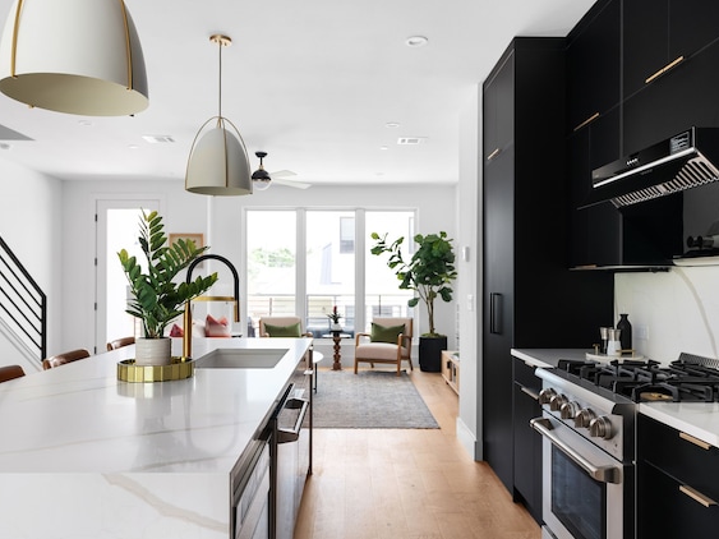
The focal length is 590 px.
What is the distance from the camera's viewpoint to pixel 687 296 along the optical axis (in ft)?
8.83

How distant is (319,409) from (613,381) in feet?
13.0

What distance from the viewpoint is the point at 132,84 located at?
1.47 meters

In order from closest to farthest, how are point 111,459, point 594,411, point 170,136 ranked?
point 111,459 → point 594,411 → point 170,136

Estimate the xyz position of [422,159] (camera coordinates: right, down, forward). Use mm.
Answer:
(724, -1281, 6897)

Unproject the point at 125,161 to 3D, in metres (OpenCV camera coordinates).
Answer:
(-2.79, -1.29, 7.02)

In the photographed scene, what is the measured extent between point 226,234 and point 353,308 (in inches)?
86.0

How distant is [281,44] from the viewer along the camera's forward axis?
3.49 meters

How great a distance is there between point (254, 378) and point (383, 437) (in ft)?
9.25

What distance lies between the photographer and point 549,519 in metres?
2.62

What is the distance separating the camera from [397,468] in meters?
4.00

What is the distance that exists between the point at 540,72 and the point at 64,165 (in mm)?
6056

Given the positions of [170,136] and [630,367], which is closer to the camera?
[630,367]

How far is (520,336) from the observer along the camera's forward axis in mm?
3355

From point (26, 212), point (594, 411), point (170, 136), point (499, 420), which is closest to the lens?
point (594, 411)

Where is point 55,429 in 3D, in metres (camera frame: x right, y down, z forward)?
(-0.74, 0.39, 1.43)

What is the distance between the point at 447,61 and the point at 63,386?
293 cm

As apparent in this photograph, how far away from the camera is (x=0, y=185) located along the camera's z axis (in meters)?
6.81

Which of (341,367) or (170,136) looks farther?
(341,367)

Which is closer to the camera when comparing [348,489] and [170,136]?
[348,489]

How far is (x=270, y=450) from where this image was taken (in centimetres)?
187

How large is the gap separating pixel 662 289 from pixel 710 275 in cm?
40

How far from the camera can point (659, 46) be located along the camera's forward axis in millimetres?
2361
